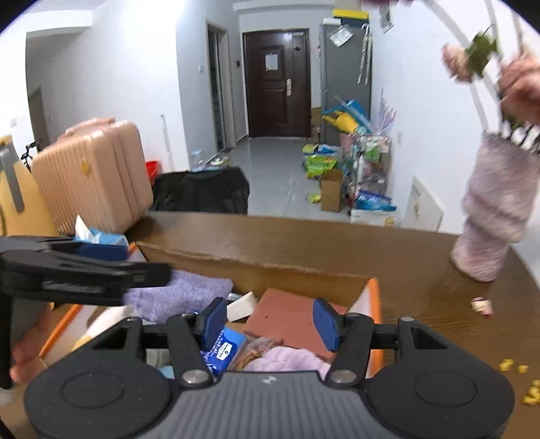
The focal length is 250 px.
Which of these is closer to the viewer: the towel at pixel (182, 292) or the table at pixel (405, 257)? The nearer one is the towel.
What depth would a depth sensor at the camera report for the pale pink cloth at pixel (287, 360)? Roughly 8.4 inches from the viewpoint.
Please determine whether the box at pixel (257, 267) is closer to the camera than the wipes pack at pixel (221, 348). Nope.
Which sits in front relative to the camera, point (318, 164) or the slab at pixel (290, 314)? Going with the slab at pixel (290, 314).
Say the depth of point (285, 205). Close to 85.8 inches.
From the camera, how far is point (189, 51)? About 82.1 inches.
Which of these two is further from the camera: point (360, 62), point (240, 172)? It would be point (360, 62).
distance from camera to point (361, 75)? That's 82.6 inches.
